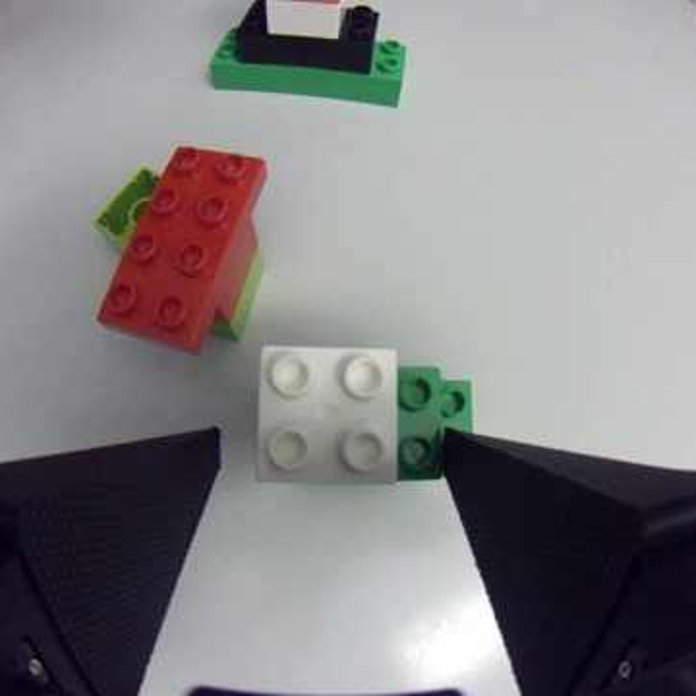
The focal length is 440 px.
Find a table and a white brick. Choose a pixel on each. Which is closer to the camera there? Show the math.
Table: at (664, 232), depth ≈ 18.8 cm
White brick: at (331, 410), depth ≈ 9.9 cm
Compare the depths: 9.9 < 18.8
Closer to the camera: white brick
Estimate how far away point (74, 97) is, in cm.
20.1
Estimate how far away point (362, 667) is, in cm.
12.5
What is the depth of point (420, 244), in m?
0.177
